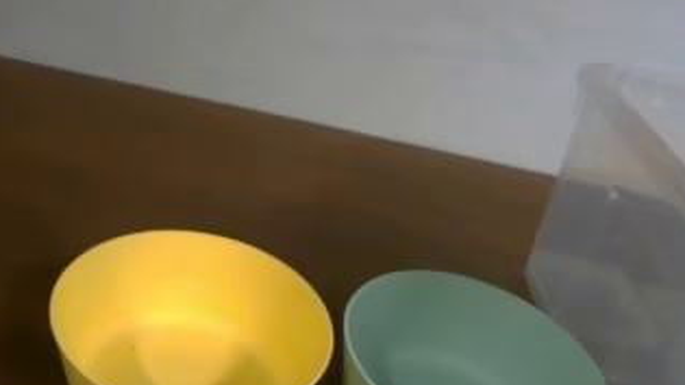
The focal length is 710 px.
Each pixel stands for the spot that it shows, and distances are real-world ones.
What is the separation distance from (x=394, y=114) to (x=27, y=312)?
369 millimetres

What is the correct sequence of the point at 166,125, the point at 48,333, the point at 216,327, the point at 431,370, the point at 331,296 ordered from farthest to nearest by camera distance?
the point at 166,125 → the point at 331,296 → the point at 431,370 → the point at 216,327 → the point at 48,333

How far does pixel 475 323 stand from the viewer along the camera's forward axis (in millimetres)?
375

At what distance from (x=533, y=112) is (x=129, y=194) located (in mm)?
349

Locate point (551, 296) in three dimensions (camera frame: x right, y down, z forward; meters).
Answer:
(0.121, 0.062, 0.428)

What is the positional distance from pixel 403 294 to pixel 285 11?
30.0 centimetres

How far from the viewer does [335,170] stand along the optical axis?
551mm

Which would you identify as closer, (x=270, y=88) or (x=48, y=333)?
(x=48, y=333)

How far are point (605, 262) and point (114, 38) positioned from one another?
0.419m

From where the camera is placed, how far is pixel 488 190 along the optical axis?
58.5 cm

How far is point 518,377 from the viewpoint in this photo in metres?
0.366

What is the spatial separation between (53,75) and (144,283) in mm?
317

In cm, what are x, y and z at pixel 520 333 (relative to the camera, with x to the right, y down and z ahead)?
(8.9, 7.2, 36.6)

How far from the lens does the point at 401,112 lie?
2.025 feet

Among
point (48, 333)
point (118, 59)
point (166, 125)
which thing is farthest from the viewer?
point (118, 59)

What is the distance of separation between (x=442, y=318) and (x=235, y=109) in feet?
0.992

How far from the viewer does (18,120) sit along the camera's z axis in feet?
1.627

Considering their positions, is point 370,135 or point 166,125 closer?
point 166,125

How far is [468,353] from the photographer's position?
379 millimetres

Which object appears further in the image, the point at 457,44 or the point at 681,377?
the point at 457,44

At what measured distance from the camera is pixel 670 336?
0.977ft

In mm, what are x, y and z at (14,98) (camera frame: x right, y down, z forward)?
(-253, -73, 524)

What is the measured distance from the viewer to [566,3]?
0.581m
